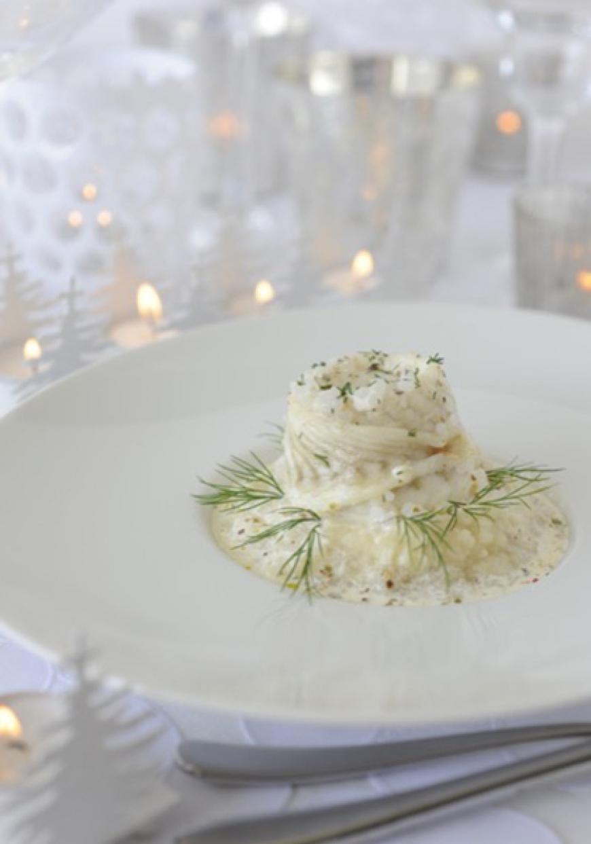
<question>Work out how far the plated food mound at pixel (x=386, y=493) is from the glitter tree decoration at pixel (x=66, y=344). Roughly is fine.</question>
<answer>20 centimeters</answer>
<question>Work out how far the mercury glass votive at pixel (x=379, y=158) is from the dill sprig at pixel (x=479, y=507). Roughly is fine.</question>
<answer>34 centimeters</answer>
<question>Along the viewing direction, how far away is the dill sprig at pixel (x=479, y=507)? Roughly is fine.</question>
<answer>68 centimeters</answer>
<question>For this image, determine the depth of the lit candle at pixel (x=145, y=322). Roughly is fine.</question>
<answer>86 centimeters</answer>
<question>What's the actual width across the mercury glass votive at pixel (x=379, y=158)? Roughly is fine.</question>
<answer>9 centimeters</answer>
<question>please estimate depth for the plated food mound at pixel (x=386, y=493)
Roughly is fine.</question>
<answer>67 centimeters</answer>
